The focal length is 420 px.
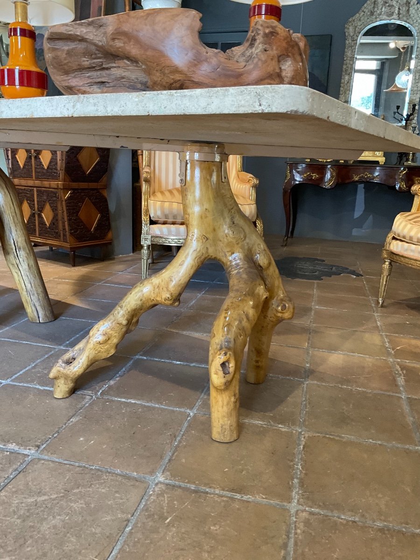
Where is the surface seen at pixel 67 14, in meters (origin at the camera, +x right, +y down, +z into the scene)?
(-0.72, -1.35, 2.16)

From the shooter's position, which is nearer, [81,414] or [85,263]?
[81,414]

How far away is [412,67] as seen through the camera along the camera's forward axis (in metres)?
4.25

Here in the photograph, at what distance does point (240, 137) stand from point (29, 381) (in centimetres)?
99

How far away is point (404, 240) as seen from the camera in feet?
7.04

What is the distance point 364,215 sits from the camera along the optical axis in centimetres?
456

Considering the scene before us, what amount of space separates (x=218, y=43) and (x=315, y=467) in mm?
4720

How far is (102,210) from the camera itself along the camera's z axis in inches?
124

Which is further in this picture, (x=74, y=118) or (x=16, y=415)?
(x=16, y=415)

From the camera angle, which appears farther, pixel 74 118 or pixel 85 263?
pixel 85 263

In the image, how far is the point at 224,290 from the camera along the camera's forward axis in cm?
254

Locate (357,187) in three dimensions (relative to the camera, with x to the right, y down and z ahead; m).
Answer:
(1.57, -0.98, 4.50)

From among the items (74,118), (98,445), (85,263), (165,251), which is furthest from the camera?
(165,251)

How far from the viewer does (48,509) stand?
0.85m

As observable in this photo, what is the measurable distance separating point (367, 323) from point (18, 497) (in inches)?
65.6

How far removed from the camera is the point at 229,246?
1.22 meters

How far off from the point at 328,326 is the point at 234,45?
12.0 ft

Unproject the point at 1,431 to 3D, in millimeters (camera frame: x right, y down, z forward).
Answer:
(-537, 391, 1093)

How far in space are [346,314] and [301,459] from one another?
4.15ft

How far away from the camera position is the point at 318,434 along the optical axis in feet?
3.72

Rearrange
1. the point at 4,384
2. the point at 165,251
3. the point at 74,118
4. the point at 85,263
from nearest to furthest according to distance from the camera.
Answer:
the point at 74,118
the point at 4,384
the point at 85,263
the point at 165,251

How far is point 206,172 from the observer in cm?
118

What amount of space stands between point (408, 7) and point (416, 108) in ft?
3.16
